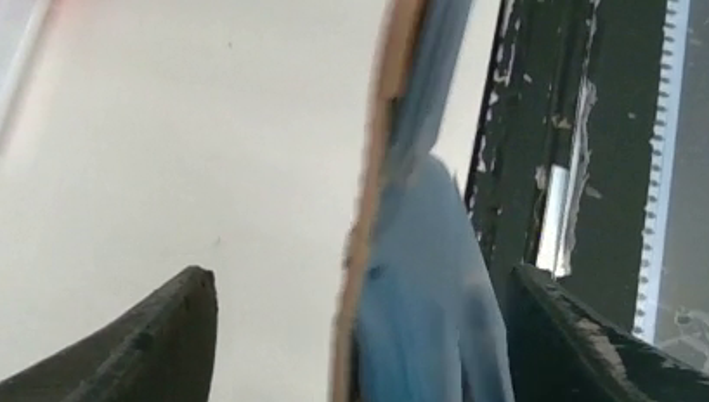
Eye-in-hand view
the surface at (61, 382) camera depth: 9cm
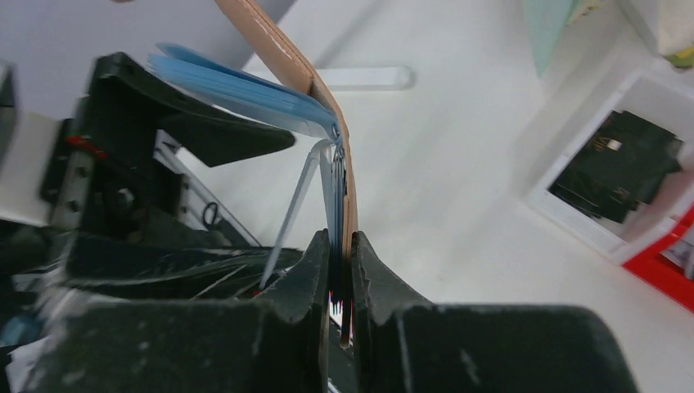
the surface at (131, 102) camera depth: 21cm
